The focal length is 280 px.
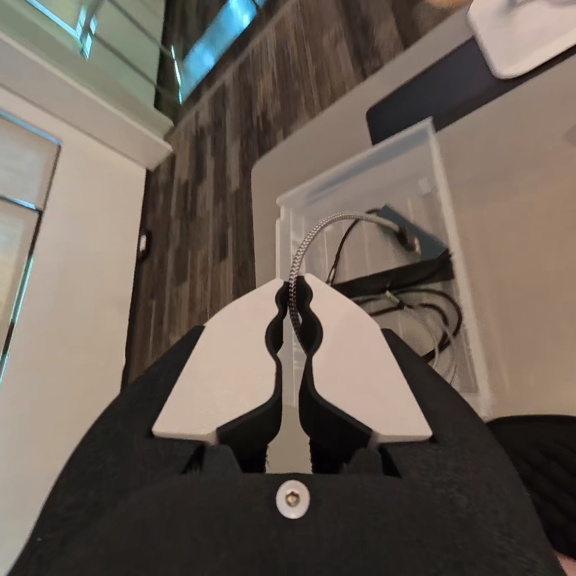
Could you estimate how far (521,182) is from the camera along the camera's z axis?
319 mm

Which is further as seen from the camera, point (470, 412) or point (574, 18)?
point (574, 18)

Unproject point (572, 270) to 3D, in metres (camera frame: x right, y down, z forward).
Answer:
(0.281, -0.017, 0.272)

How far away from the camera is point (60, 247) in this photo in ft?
7.644

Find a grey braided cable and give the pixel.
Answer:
[297, 261]

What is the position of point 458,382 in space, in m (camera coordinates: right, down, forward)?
(0.190, 0.106, 0.306)

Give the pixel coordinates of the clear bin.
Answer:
[435,195]

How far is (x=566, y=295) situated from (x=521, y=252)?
59 mm

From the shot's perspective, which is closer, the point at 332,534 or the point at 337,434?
the point at 332,534

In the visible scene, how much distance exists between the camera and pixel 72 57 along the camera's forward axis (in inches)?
99.77

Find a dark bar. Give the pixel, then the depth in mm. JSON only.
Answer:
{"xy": [398, 277], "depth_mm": 333}

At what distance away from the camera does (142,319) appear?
249.0cm

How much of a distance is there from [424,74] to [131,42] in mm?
4493

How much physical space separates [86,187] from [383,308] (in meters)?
3.093

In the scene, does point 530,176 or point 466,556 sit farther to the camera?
point 530,176

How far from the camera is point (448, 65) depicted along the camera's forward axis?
1.357 feet

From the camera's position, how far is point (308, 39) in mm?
1923

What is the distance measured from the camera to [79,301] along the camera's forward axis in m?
2.298

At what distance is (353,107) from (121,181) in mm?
3060

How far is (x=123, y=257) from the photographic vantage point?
8.815 ft
